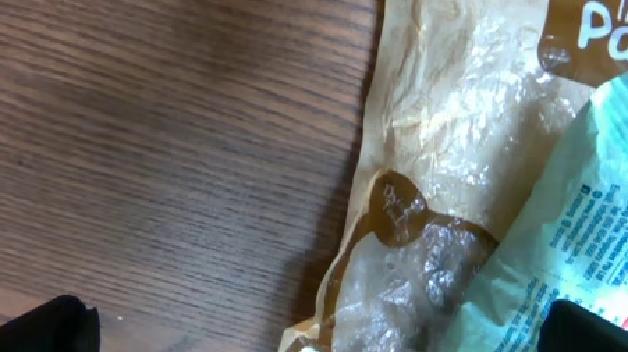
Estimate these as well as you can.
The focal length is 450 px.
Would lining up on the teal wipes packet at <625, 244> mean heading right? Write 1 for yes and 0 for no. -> 1
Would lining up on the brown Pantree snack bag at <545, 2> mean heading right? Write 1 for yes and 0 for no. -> 1
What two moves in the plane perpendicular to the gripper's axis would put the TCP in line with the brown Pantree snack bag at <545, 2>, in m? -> It's 0.061 m right and 0.059 m up in the gripper's frame.
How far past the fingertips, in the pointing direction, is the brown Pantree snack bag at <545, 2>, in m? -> It's 0.050 m.
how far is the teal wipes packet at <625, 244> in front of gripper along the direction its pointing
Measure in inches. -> 0.2 in forward.
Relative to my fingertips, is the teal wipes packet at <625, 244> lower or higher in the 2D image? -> The teal wipes packet at <625, 244> is higher in the 2D image.
